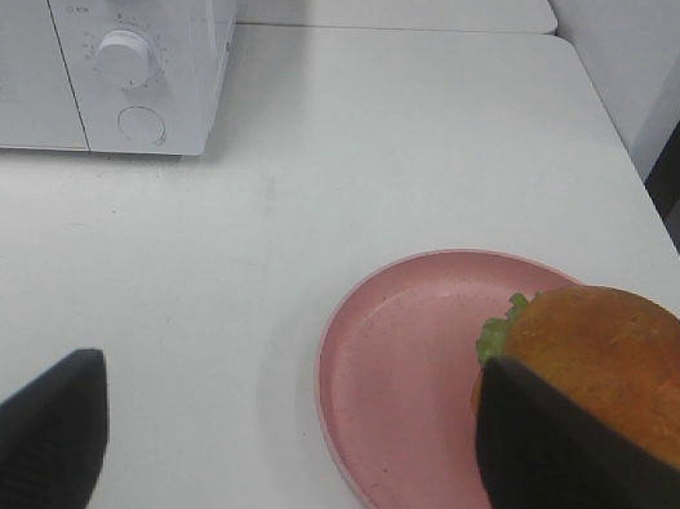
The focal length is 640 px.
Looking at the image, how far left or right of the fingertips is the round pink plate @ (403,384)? 6.5 centimetres right
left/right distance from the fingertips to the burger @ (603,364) 12.5 centimetres right
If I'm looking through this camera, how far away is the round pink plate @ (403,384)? 38.0 centimetres
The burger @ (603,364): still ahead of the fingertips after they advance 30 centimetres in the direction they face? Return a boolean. False
